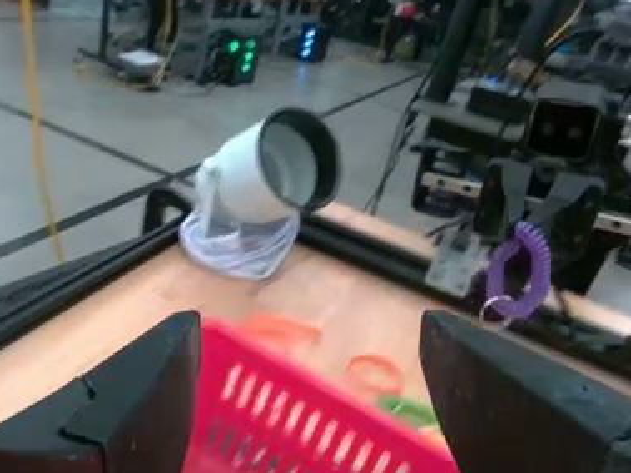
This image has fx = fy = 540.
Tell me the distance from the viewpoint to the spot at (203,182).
60.3 cm.
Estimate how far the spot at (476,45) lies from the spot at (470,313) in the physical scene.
62.1 cm.
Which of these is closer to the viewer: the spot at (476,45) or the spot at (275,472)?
The spot at (275,472).
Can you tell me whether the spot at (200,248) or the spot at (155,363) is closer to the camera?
The spot at (155,363).
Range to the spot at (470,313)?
66.6 cm.
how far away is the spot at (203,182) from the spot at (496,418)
55.0 cm.
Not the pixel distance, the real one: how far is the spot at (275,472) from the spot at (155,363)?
15.1 cm.
